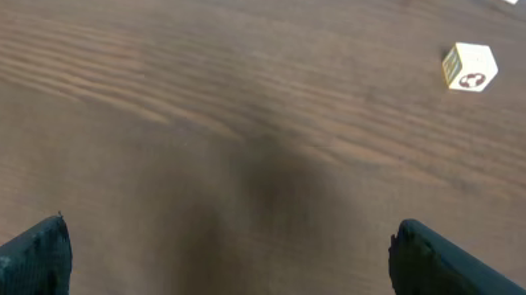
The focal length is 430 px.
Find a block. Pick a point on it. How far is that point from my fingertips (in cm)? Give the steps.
Where the fingertips would meet: at (228, 241), depth ≈ 9.5 cm
Block: at (469, 64), depth ≈ 36.4 cm
Forward = object depth - fingertip depth = 36.4 - 9.5 = 26.9 cm
Right of the fingertips ≈ 20.2 cm
Down from the fingertips ≈ -5.5 cm
Straight-line distance = √(forward² + right² + down²) = √(26.9² + 20.2² + (-5.5)²) = 34.1 cm
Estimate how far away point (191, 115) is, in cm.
35.2
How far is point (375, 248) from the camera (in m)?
0.296
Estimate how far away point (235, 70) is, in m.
0.384
